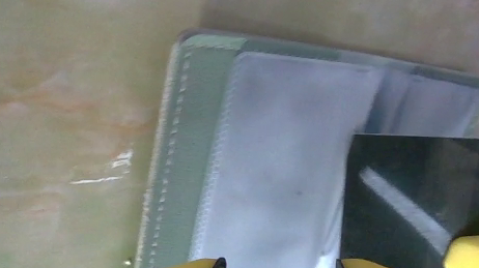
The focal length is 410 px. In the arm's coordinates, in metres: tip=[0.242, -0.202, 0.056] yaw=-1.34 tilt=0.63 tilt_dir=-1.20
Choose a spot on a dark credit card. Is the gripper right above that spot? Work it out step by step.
Dark credit card: at (415, 199)
Where the gripper would land: (209, 183)
Offset right in the image ≈ 0.074 m
Offset up in the image ≈ -0.022 m
Image right, in the arm's axes = (cos(yaw), sin(yaw)) = (cos(-1.34), sin(-1.34)) = (0.229, -0.973)
Image up, in the arm's axes = (-sin(yaw), cos(yaw)) = (0.973, 0.229)
Move = offset right × image right + offset up × image up = 0.074 × (0.229, -0.973) + (-0.022) × (0.973, 0.229) = (-0.004, -0.077) m
Target = tip + move = (0.242, -0.202) + (-0.004, -0.077) = (0.238, -0.279) m
Length of the move = √((-0.004)² + (-0.077)²) = 0.077 m
Lined up (within 0.02 m)? 0.077 ≥ 0.02, so no
